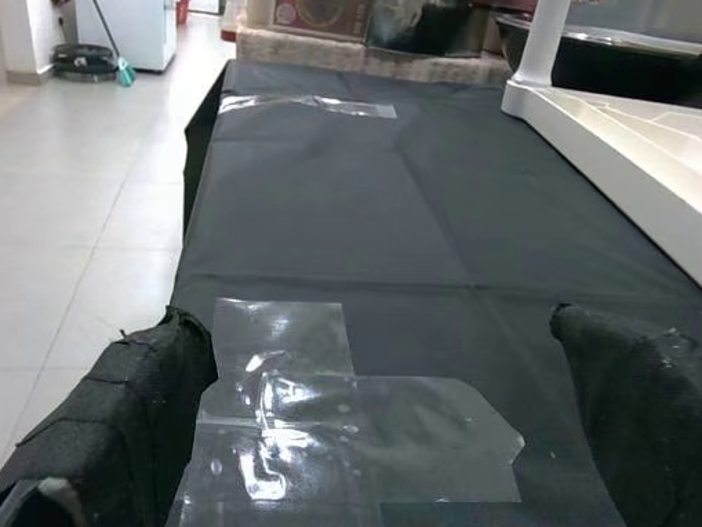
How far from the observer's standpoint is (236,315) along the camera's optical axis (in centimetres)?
24.2

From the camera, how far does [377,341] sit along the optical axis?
238mm

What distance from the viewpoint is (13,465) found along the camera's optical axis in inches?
2.37

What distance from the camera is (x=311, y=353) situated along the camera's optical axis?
0.735ft

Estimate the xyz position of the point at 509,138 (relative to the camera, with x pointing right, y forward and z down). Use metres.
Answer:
(0.155, 0.559, -0.121)

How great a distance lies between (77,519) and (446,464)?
0.141m

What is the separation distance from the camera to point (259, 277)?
10.67 inches

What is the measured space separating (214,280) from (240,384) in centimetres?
7.5

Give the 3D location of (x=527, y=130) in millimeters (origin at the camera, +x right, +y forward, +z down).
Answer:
(185, 600, -139)

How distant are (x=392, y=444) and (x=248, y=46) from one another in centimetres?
98.9

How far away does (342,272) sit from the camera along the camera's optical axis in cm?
28.7

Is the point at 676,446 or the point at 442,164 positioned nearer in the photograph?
the point at 676,446

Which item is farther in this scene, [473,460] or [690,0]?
[690,0]

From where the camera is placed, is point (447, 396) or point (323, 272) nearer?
point (447, 396)

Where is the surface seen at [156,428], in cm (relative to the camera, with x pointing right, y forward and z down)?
(-2.6, 7.7, 2.2)

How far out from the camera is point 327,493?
0.167 meters

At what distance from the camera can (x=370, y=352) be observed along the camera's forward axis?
0.230 m

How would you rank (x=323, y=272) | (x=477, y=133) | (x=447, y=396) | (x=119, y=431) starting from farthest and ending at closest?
1. (x=477, y=133)
2. (x=323, y=272)
3. (x=447, y=396)
4. (x=119, y=431)

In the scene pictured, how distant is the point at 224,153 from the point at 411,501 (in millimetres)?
307

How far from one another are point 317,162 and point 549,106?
0.289 metres

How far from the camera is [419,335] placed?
0.245 metres

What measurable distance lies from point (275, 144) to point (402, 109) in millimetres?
204

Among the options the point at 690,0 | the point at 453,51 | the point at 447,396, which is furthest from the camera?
the point at 453,51
